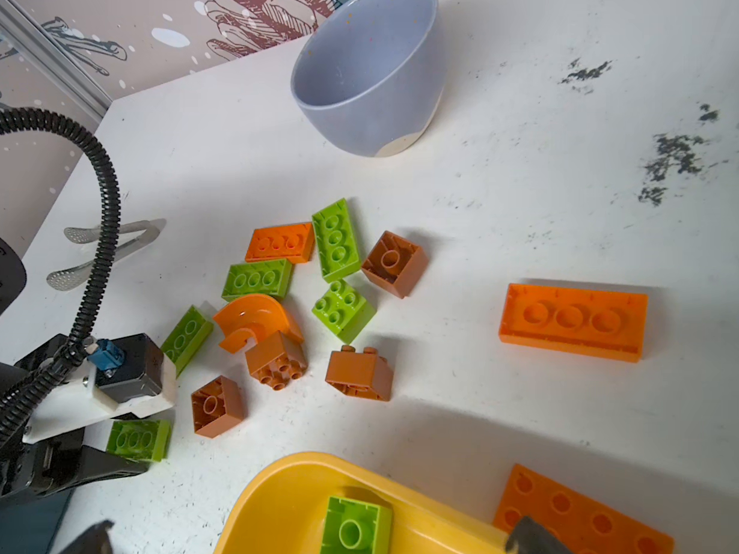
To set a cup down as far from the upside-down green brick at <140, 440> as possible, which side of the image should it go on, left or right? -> right
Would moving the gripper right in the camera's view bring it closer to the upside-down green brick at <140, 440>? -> no
